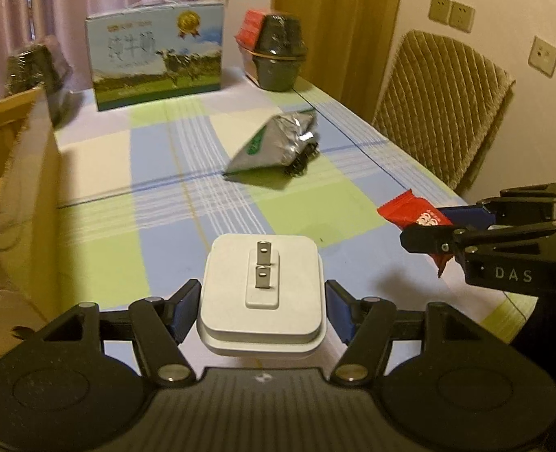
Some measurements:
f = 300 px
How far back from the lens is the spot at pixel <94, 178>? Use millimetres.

Around 372 millimetres

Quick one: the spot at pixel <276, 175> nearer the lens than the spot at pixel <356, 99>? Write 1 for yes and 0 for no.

1

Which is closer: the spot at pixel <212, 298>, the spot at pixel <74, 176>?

The spot at pixel <212, 298>

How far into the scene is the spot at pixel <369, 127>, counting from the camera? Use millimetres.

Around 563 millimetres

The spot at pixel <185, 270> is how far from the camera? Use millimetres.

Around 289 millimetres

